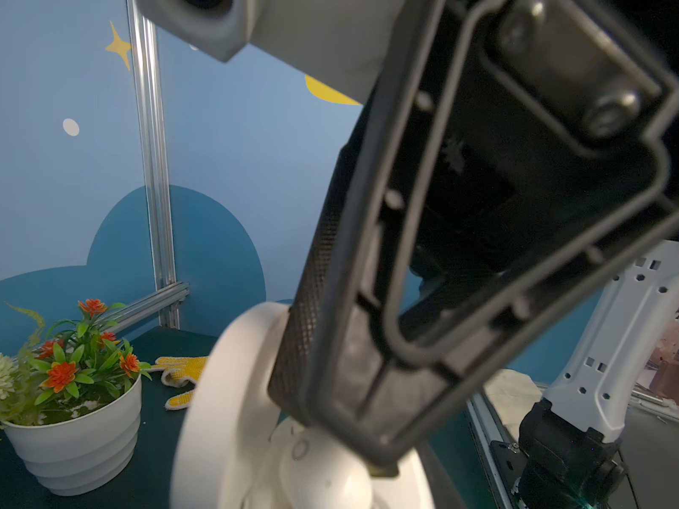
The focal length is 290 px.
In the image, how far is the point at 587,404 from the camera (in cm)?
30.1

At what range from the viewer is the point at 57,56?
46.0 centimetres

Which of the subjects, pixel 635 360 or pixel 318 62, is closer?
pixel 318 62

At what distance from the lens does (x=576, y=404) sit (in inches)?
12.16

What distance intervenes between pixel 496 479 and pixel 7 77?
2.839ft

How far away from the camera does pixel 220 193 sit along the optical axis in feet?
2.130

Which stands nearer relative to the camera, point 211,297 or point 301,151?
point 301,151

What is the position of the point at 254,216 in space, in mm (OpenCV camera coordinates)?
(-194, -75, 652)

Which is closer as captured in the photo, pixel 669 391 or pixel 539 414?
pixel 539 414

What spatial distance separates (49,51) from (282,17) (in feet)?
1.968

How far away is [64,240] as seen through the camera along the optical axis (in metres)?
0.479

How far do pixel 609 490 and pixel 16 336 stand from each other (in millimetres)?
804

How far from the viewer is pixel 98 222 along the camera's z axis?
1.759 ft

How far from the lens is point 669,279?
0.886 feet

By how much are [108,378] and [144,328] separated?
0.388m

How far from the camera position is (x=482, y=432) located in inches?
19.15

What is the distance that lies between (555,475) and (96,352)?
1.848 ft

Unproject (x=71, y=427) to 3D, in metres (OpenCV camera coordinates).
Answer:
(-0.279, 0.167, 0.274)

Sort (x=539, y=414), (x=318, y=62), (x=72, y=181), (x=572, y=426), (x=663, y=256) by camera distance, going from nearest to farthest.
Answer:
(x=318, y=62) < (x=663, y=256) < (x=572, y=426) < (x=539, y=414) < (x=72, y=181)

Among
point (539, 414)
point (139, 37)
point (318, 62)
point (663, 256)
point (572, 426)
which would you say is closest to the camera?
point (318, 62)

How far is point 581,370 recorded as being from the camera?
12.15 inches

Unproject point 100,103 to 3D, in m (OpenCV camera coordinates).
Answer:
(-0.428, -0.250, 0.528)

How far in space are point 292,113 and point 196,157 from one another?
0.229 meters
